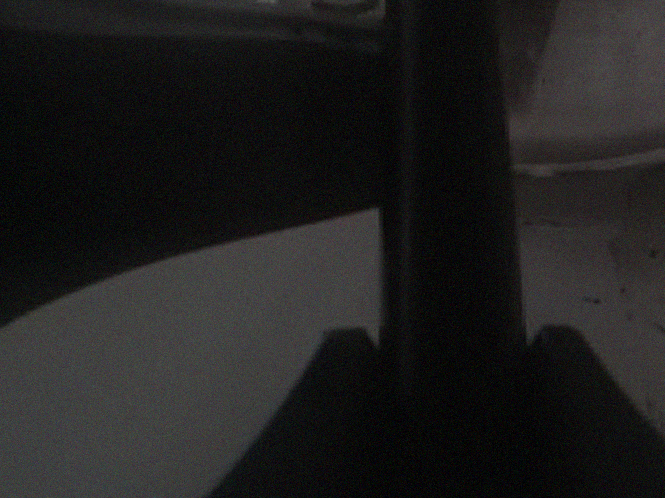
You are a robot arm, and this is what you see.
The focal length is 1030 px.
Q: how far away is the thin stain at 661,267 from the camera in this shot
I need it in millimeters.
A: 245
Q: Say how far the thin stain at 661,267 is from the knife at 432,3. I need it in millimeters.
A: 147
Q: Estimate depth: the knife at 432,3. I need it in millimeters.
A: 119
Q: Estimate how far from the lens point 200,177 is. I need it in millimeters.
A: 136
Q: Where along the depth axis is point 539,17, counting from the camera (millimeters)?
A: 284
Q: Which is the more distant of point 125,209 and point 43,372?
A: point 43,372
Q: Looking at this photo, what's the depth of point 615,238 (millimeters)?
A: 255
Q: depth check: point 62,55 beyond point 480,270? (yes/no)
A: Yes.
